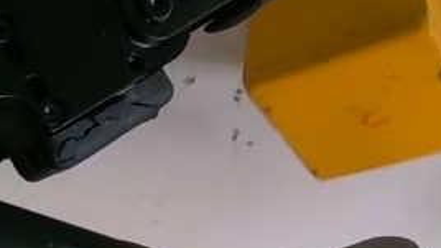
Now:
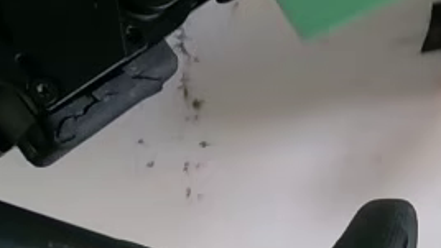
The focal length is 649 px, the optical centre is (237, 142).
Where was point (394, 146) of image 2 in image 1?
out of view
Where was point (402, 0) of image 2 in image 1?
out of view
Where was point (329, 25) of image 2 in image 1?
out of view
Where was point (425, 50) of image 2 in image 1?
out of view
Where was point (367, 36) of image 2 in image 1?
out of view
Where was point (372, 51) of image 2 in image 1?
out of view
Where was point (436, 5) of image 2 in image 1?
out of view
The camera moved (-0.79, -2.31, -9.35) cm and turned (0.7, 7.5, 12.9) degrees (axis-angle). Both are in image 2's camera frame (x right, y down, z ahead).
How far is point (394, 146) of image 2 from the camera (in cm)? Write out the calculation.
In image 1: out of view, so can't triangulate
Estimated depth ≈ 34.0 cm
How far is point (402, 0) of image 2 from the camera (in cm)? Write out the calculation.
In image 1: out of view, so can't triangulate
Estimated depth ≈ 26.0 cm
